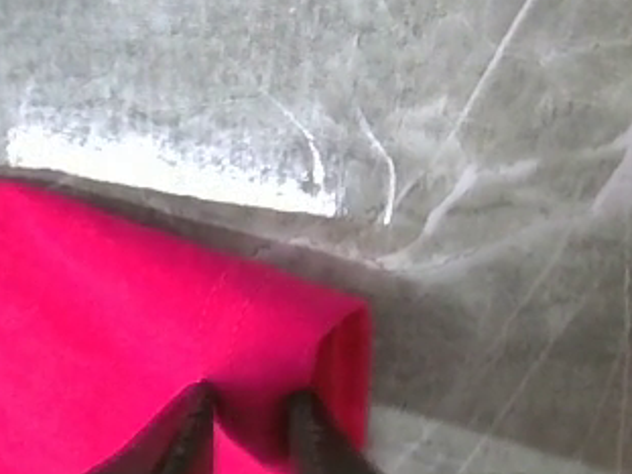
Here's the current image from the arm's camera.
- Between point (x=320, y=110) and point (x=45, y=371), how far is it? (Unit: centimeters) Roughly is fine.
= 9
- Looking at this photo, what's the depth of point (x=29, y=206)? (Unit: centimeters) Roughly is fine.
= 16
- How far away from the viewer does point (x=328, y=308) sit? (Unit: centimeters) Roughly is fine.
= 14
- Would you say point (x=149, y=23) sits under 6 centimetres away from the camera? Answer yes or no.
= no
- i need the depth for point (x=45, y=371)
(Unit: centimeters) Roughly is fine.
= 17
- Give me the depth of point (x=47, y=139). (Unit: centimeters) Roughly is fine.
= 16
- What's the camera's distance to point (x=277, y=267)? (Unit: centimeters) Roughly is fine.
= 15
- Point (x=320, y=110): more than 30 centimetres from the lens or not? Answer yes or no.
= no
